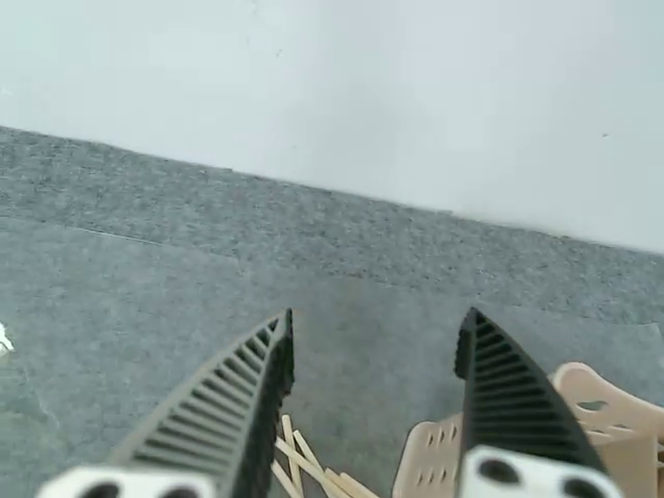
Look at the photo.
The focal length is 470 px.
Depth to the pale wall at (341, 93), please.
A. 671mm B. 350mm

B.

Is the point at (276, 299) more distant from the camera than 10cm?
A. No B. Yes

B.

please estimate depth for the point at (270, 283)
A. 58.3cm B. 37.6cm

B.

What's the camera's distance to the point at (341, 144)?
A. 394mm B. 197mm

A.

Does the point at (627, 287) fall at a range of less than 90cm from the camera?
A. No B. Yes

B.

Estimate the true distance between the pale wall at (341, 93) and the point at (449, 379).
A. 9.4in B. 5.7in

A.

